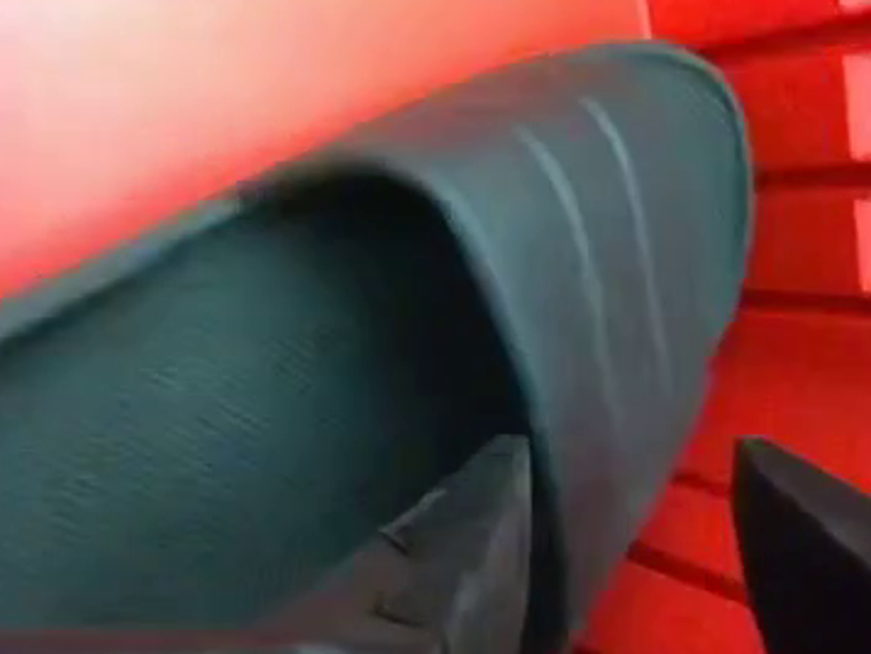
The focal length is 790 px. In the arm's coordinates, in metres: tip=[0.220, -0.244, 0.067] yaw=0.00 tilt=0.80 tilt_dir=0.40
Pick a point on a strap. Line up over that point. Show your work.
Strap: at (574, 377)
Spot straight below the gripper: (573, 452)
Error right in the image ≈ 0.001 m
Error up in the image ≈ 0.011 m
Image right, in the arm's axes = (cos(yaw), sin(yaw)) = (cos(0.00), sin(0.00)) = (1.000, 0.000)
Image up, in the arm's axes = (-sin(yaw), cos(yaw)) = (0.000, 1.000)
Move = error right × image right + error up × image up = 0.001 × (1.000, 0.000) + 0.011 × (0.000, 1.000) = (0.001, 0.011) m
New position = tip + move = (0.220, -0.244) + (0.001, 0.011) = (0.221, -0.233) m
Length of the move = √(0.001² + 0.011²) = 0.011 m
Already lined up (within 0.02 m)? 0.011 < 0.02, so yes
